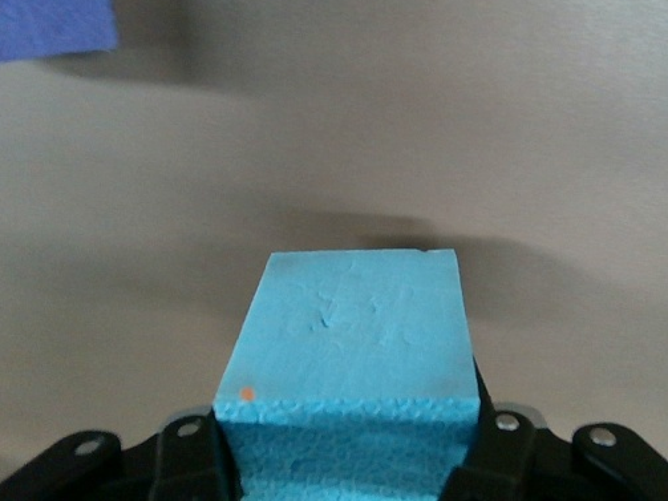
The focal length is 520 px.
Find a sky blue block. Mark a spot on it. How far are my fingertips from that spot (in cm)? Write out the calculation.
Where the fingertips would meet: at (362, 371), depth: about 16.4 cm
Sky blue block: at (347, 401), depth: about 10.8 cm
Ahead = object depth - fingertip depth = 10.8 - 16.4 = -5.6 cm
Right of the fingertips: about 0.0 cm
Down from the fingertips: about -1.4 cm
Distance = sqrt(ahead^2 + right^2 + down^2) = sqrt((-5.6)^2 + 0.0^2 + (-1.4)^2) = 5.8 cm
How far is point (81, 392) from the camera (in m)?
0.258
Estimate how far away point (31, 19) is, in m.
0.158
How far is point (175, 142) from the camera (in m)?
0.200
